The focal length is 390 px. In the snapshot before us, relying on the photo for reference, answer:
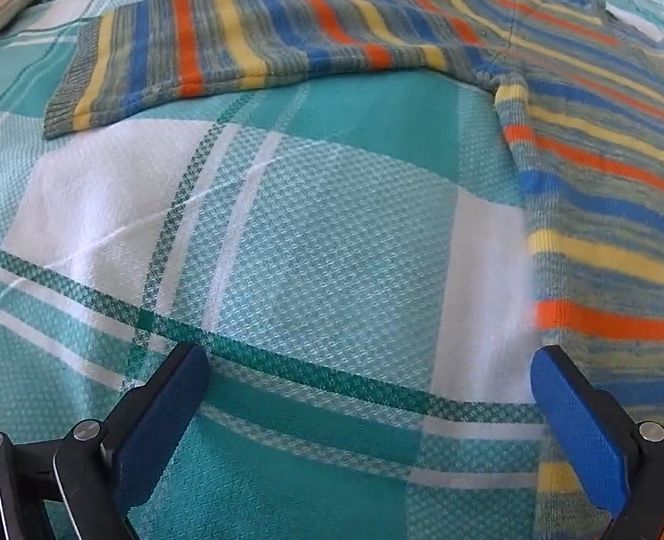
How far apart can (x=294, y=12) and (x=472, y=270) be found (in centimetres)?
17.3

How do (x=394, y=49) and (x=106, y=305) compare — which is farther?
(x=394, y=49)

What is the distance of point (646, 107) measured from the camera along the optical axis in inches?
6.76

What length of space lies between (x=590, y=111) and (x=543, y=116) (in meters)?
0.040

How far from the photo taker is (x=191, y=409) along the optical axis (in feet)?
0.301

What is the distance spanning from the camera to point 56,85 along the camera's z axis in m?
0.160

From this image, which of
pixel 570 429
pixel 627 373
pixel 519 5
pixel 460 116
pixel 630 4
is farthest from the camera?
pixel 630 4

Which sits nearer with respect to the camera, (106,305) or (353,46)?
(106,305)

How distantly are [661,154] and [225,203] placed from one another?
222 millimetres

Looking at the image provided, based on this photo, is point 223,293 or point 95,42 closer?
point 223,293

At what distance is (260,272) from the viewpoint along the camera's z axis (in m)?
0.114

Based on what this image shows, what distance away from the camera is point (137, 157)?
0.436 ft

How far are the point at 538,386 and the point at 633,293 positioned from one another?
66 mm

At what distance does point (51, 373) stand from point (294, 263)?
87mm

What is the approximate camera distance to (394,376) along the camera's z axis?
0.102m

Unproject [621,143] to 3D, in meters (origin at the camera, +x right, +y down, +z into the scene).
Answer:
(0.149, -0.063, 0.153)

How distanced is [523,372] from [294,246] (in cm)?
7.9

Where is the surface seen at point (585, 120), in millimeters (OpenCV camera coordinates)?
(130, -75, 159)

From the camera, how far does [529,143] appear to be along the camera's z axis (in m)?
0.141

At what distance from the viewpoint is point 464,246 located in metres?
0.122

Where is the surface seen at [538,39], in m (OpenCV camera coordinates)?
(0.136, -0.152, 0.199)

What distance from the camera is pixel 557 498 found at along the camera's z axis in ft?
0.273

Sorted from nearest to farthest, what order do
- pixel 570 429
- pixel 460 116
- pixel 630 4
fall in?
pixel 570 429 < pixel 460 116 < pixel 630 4
